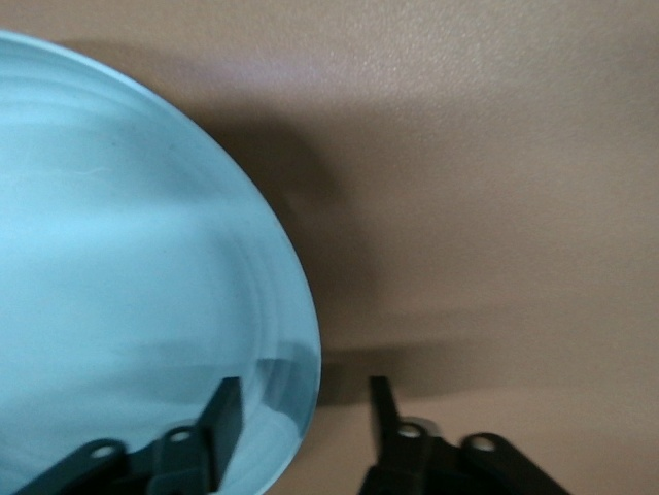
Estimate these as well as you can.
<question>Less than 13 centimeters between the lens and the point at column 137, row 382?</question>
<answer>no</answer>
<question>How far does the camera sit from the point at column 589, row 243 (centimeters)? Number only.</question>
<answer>14.4</answer>
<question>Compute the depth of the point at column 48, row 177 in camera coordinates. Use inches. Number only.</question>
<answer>5.5</answer>
